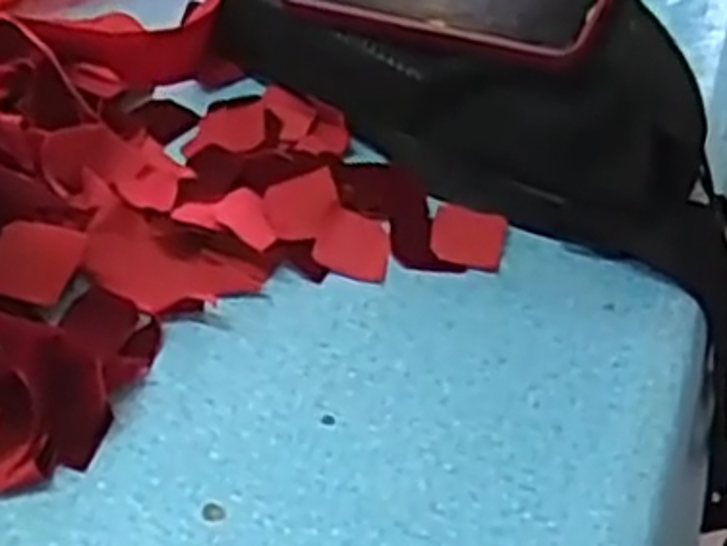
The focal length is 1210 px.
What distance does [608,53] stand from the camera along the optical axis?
1.825 ft

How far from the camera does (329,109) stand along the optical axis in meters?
0.623

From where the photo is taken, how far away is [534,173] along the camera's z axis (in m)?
0.587

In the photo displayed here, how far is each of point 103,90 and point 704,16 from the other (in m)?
0.340

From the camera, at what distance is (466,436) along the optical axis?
509 mm

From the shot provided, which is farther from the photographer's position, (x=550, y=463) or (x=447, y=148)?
(x=447, y=148)

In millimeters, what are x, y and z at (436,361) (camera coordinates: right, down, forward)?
(32, 38, 534)

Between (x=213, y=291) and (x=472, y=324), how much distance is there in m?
0.120

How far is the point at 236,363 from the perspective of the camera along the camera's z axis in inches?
21.26

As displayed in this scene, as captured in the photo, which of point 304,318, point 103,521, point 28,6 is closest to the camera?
point 103,521

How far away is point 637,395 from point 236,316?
0.181 meters

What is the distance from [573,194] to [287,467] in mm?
192

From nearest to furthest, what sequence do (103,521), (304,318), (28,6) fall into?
(103,521), (304,318), (28,6)

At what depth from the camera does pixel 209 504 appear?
49.4 cm

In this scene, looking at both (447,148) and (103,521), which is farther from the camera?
(447,148)

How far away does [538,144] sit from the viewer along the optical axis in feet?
1.893

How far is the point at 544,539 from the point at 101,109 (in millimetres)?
322

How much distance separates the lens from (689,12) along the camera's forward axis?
68.2cm

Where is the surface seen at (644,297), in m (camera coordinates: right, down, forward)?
(0.130, 0.011, 0.552)

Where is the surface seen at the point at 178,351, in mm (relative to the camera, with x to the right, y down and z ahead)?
(-79, 33, 543)

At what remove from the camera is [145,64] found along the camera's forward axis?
64.6cm

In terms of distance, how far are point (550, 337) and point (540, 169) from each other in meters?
0.091
